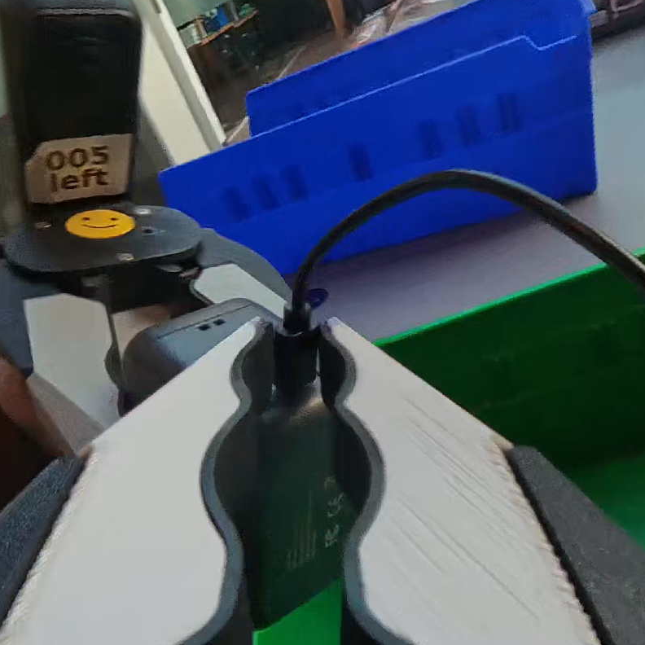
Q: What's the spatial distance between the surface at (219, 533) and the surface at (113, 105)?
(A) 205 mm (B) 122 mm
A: A
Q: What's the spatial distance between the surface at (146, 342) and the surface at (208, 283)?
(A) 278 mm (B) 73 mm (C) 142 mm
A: B
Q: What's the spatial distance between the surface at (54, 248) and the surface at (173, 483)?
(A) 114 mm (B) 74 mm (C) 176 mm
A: C
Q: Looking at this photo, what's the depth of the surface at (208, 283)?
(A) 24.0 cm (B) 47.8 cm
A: A
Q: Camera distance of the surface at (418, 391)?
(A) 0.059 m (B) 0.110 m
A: B
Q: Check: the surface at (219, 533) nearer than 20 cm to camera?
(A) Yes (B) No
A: A
